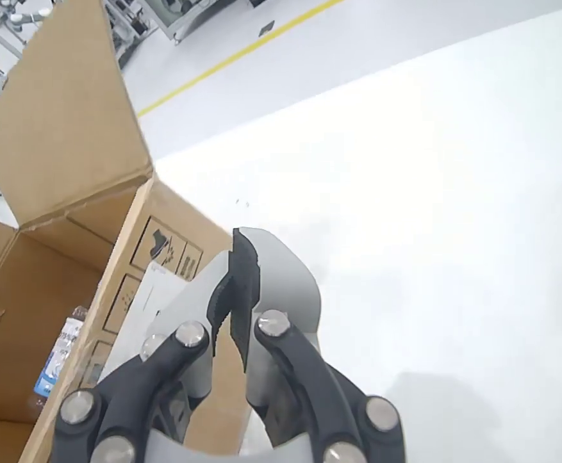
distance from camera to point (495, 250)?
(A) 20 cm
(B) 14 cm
A
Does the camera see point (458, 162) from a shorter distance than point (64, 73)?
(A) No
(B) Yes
A
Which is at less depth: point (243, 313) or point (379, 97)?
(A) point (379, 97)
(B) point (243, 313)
B
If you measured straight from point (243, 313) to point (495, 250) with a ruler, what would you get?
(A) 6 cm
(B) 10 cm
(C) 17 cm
C
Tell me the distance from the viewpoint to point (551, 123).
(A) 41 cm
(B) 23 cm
B
